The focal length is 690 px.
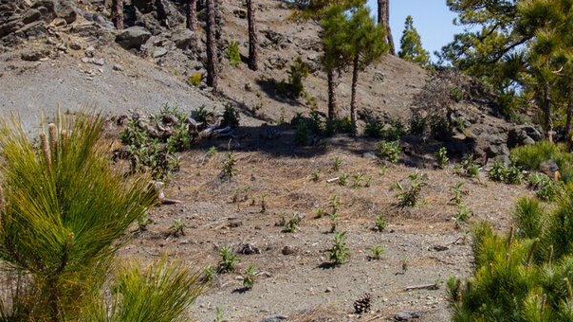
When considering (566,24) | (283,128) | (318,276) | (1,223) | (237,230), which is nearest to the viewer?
(1,223)

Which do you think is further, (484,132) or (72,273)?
(484,132)

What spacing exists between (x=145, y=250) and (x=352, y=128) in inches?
288

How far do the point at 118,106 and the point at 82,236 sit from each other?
14235mm

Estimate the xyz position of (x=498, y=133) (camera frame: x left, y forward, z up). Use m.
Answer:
(-6.59, 20.84, 0.87)

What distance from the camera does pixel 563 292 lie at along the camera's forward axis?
4103 mm

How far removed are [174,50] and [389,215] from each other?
43.5 feet

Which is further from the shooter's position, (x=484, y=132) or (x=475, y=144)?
(x=484, y=132)

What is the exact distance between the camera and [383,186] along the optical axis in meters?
11.9

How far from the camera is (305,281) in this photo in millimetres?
8150

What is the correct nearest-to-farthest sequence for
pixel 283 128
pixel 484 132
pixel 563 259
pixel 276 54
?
pixel 563 259, pixel 283 128, pixel 484 132, pixel 276 54

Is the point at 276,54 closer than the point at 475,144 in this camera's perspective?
No

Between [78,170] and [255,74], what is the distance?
21.6m

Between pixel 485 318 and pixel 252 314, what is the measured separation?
3.52m

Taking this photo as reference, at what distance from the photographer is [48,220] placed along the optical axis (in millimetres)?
2566

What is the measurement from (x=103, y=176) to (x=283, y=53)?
2396 cm

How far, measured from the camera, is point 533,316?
13.1 feet

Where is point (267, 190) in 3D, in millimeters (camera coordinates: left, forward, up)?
(273, 11998, -495)

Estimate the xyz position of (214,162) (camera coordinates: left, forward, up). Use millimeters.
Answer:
(1263, 13630, -17)

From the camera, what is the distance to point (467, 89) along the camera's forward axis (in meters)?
24.9

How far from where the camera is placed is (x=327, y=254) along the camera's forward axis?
29.3 ft

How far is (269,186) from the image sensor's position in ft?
40.2

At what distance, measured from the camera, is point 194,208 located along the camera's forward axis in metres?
11.3
